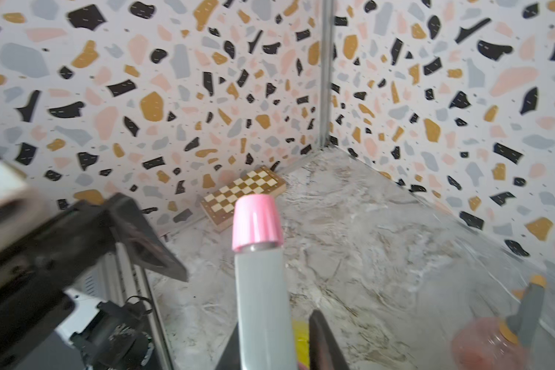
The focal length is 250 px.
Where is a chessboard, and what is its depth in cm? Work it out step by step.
Location: (261, 181)
Opposite edges: (208, 217), (276, 174)
Size in the image = sqrt((276 - 208)^2 + (217 - 174)^2) = 80 px
Actual size: about 24.2 cm
Distance = focal length * actual size / size in the image = 250 * 24.2 / 80 = 75.6 cm
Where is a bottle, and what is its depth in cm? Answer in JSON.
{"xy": [492, 343], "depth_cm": 36.9}
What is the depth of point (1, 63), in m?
0.427
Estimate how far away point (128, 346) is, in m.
0.405
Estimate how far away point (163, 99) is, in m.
0.604
